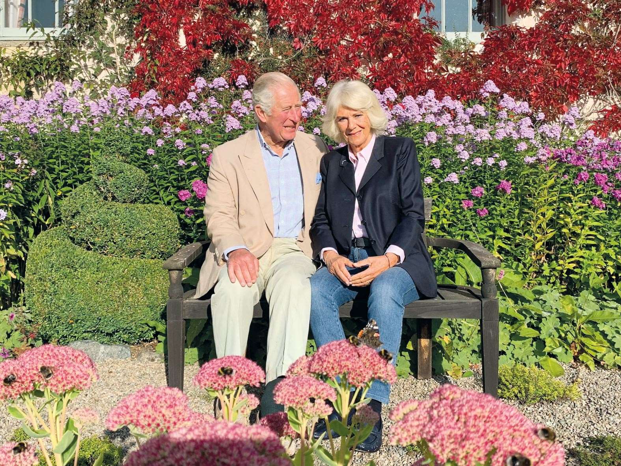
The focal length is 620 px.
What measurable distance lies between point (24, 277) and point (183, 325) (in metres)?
1.80

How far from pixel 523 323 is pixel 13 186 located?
3346 millimetres

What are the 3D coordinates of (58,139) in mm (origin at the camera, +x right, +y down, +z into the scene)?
(-1806, -673, 4462)

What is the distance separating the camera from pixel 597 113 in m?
7.07

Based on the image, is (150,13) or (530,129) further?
(150,13)

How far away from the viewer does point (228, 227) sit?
310 cm

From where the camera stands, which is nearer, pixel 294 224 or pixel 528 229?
pixel 294 224

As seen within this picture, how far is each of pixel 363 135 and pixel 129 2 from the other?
4785 millimetres

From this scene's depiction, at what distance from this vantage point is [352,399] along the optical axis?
124 centimetres

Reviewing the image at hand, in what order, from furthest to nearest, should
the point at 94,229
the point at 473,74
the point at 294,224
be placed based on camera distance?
the point at 473,74
the point at 94,229
the point at 294,224

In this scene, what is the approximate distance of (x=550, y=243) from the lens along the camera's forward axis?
430 cm

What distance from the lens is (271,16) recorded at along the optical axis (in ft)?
22.4

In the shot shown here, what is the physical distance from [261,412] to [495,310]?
1.19 m

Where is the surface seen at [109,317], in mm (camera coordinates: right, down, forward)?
(-1219, 514, 3773)

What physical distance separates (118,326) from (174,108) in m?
1.82

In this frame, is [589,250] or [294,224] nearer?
[294,224]

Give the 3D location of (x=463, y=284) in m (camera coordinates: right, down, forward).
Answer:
(0.96, 0.32, 3.88)

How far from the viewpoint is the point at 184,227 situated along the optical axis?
14.2ft

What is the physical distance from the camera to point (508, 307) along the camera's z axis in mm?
3727

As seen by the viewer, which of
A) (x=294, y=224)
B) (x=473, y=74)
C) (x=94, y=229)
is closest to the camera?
(x=294, y=224)

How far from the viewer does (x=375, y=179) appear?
3149 mm

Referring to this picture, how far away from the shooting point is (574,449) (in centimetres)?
260

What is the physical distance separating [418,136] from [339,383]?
11.1 ft
